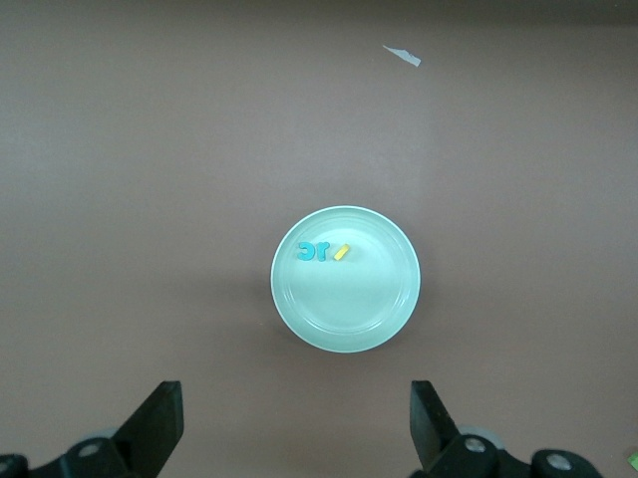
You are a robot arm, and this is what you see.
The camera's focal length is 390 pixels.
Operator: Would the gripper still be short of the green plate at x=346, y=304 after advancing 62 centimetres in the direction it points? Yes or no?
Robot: No
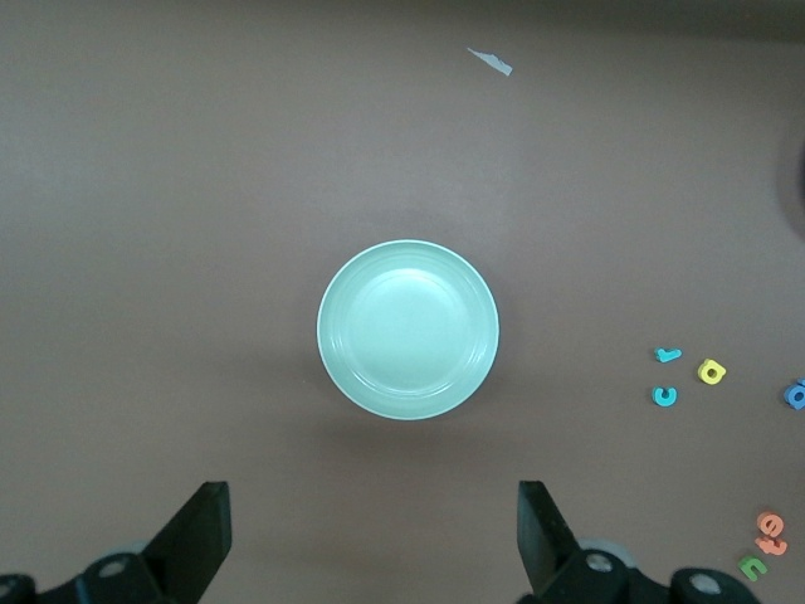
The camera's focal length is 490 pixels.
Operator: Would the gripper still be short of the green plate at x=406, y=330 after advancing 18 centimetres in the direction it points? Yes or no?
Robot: Yes
